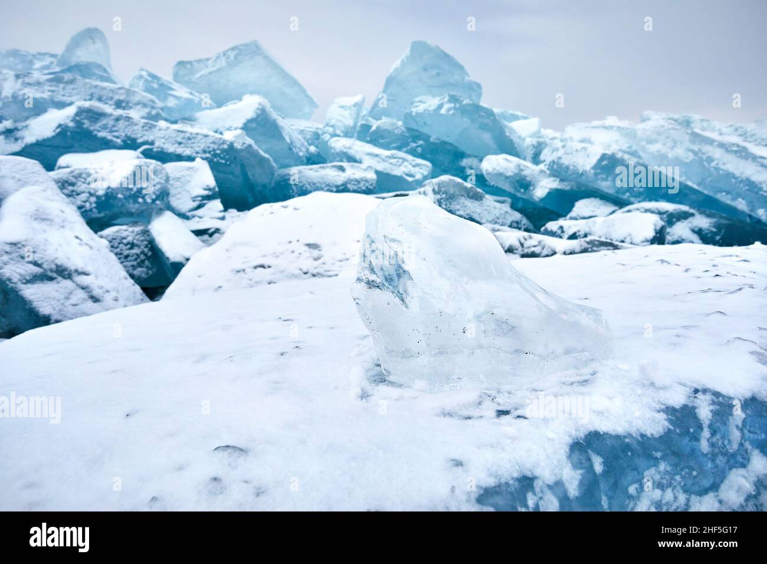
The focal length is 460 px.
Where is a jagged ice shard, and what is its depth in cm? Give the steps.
Pixel: (459, 304)
Edges: (360, 253), (602, 357)
Apparent size = sqrt((602 - 360)^2 + (357 - 253)^2) = 263 px
True size ≈ 45.0 cm
Depth = focal length * true size / apparent size = 460 * 45.0 / 263 = 78.7 cm
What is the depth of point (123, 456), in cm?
67.9
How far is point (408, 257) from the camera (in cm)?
79.8
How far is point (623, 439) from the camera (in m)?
0.69
